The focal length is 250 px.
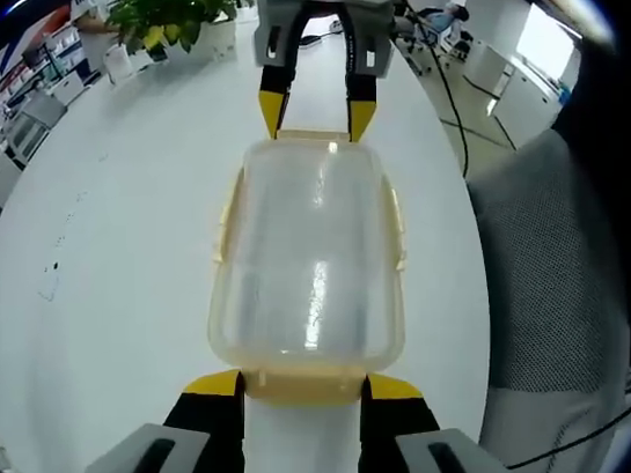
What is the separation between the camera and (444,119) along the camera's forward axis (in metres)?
1.833

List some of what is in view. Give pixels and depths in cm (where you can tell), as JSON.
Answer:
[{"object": "white bench", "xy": [111, 264], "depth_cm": 21.9}, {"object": "leafy green plant", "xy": [175, 9]}]

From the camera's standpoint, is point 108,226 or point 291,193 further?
point 108,226

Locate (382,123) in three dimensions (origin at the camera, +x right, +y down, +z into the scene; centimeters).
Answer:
(10.7, -18.2, 35.2)

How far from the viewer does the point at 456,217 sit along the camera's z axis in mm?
276

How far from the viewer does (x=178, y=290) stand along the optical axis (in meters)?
0.212

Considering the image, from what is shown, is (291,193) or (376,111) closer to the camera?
(291,193)

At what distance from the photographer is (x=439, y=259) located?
0.809ft

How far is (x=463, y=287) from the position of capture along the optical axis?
23.3cm

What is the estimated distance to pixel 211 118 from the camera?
341 millimetres

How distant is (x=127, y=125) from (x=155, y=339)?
431 millimetres

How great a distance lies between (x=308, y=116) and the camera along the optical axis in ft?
1.135

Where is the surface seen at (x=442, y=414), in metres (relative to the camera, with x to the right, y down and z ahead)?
(0.129, 0.169, 0.169)

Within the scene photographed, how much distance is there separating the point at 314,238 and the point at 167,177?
227 mm

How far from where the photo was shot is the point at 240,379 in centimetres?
9.2

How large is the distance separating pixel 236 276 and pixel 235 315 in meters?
0.030

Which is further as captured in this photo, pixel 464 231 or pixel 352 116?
pixel 464 231

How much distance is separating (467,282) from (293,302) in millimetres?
198
